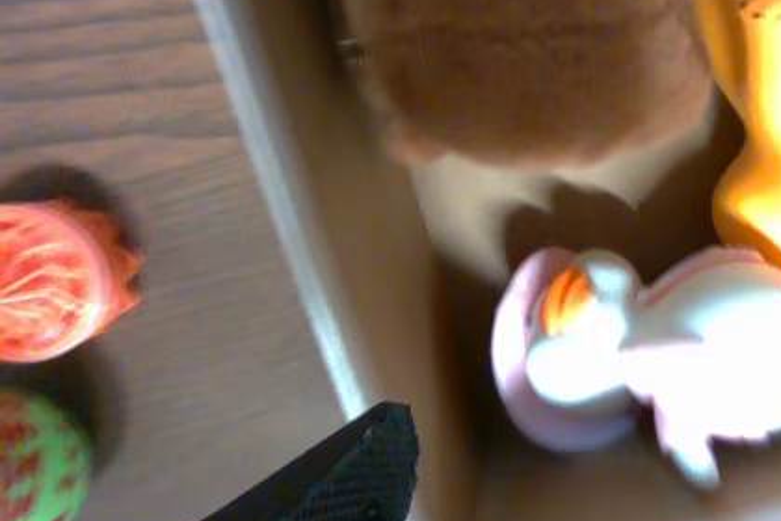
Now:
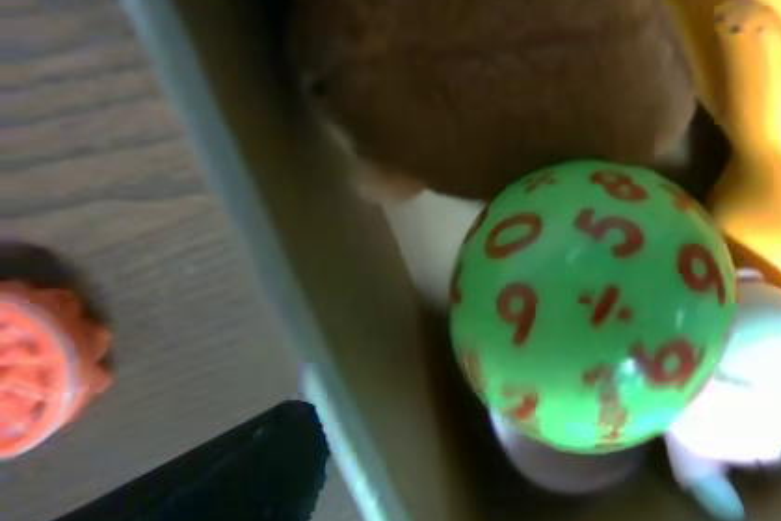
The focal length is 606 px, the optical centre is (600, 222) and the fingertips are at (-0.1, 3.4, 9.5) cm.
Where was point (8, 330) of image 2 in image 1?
[49, 244]
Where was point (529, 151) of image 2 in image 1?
[544, 130]
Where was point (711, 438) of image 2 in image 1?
[694, 409]
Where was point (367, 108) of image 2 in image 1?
[399, 79]
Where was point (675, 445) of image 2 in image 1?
[660, 414]
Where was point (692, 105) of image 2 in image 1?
[709, 89]
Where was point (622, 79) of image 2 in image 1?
[636, 68]
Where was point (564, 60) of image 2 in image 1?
[581, 49]
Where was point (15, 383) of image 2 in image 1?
[52, 291]
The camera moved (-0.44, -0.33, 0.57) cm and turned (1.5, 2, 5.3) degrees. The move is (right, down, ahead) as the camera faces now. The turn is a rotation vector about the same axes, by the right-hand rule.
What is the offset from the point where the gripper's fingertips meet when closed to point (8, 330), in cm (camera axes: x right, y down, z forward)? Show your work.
Match in image 1: (49, 244)
Lens distortion: small
Corrected for the turn = (49, 244) rotated by (-1.5, -2, -5.3) degrees = (13, 315)
Shift in y = 315 − 330 = -15 px
Pixels from centre = 315 − 222 = 93 px
Depth = (focal length × move down − pixels from centre × move ahead) ÷ shift = (606 × (-0.33) − 93 × 0.57) ÷ (-15) = (-199.98 − 53.01) ÷ (-15) = -252.99 ÷ (-15) = 16.9 cm
Right of the camera ≈ -16.7 cm
Down from the camera ≈ 3.0 cm
From the fingertips = (right, down, depth) − fingertips = (-16.7, 3.0, 16.9) − (-0.1, 3.4, 9.5) = (-16.6, -0.4, 7.4) cm
Between the fingers? no
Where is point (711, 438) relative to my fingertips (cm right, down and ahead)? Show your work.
Match in image 1: (694, 409)
Lens distortion: small
Corrected for the turn = (694, 409) rotated by (-1.5, -2, -5.3) degrees = (691, 417)
Shift in y = 417 − 438 = -21 px
Pixels from centre = 417 − 222 = 195 px
Depth = (focal length × move down − pixels from centre × move ahead) ÷ shift = (606 × (-0.33) − 195 × 0.57) ÷ (-21) = (-199.98 − 111.15) ÷ (-21) = -311.13 ÷ (-21) = 14.8 cm
Right of the camera = (x − centre x) × depth ÷ focal length = (711 − 600) × 14.8 ÷ 606 = 2.7 cm
Down from the camera = (y − centre y) × depth ÷ focal length = (438 − 222) × 14.8 ÷ 606 = 5.3 cm
From the fingertips = (right, down, depth) − fingertips = (2.7, 5.3, 14.8) − (-0.1, 3.4, 9.5) = (2.8, 1.9, 5.3) cm
Between the fingers? no
